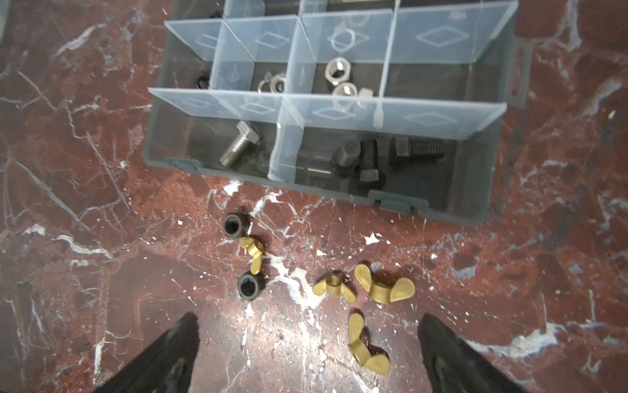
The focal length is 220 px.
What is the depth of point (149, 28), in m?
0.308
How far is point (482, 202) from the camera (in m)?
0.141
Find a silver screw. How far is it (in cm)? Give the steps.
Pixel: (249, 137)
Opposite edges: (231, 166), (251, 127)
Span in the image = √((251 − 231)² + (166 − 127)²) = 44 px
Physical span ≈ 4.7 cm
Depth = focal length × physical span / span in the image = 220 × 4.7 / 44 = 23.5 cm
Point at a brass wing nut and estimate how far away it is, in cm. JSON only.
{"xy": [382, 293], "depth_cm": 18.1}
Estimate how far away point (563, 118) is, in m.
0.172
